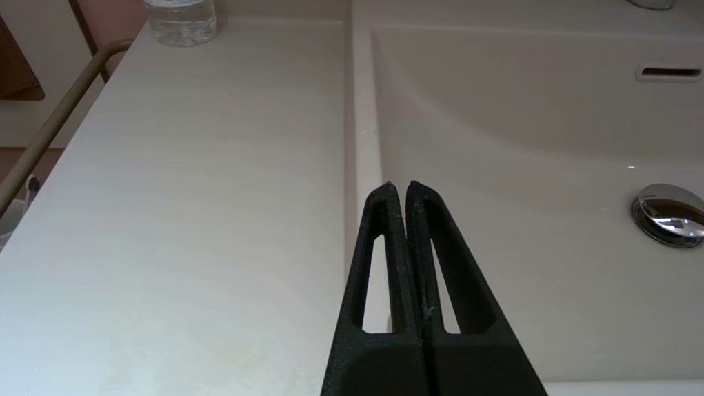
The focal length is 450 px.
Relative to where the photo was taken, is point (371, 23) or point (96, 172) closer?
point (96, 172)

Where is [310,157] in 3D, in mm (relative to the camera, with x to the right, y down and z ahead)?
(-34, -33, 377)

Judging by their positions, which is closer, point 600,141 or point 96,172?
point 96,172

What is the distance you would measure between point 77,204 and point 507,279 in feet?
1.108

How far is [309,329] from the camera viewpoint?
26.8 centimetres

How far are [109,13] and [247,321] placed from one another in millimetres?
480

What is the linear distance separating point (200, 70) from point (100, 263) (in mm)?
242

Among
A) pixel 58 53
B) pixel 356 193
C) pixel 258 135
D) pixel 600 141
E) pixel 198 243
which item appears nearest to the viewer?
pixel 356 193

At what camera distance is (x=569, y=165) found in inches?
18.60

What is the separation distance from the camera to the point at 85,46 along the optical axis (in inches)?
23.33

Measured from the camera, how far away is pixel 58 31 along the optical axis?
57.7 cm

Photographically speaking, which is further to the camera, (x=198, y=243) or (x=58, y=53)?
(x=58, y=53)

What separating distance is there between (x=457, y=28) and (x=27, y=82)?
1.938 feet

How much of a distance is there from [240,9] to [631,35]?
1.358 feet

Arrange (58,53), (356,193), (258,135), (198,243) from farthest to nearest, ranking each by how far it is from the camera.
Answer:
(58,53) → (258,135) → (198,243) → (356,193)

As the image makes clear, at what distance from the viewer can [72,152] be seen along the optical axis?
0.368m

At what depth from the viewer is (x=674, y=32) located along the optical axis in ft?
1.377

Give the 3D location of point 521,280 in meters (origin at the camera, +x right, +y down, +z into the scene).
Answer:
(0.141, 0.069, 0.366)

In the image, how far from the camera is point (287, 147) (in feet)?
1.264

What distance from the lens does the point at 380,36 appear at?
0.418 metres

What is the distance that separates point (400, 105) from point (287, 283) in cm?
22.5

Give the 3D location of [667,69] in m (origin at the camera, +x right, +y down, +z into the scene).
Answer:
(0.303, -0.123, 0.425)

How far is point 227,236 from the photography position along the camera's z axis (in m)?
0.315
